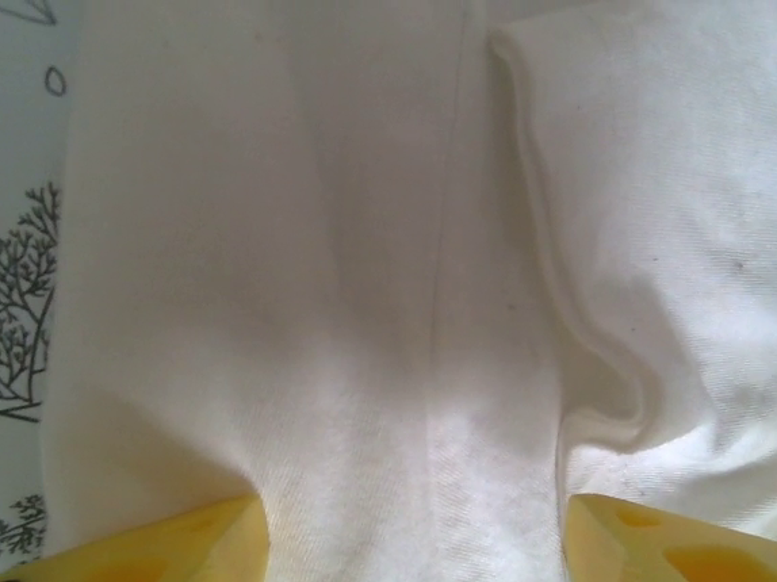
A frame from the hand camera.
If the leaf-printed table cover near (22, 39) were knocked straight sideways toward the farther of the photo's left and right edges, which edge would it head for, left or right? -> right
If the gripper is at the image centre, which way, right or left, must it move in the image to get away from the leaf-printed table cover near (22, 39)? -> right
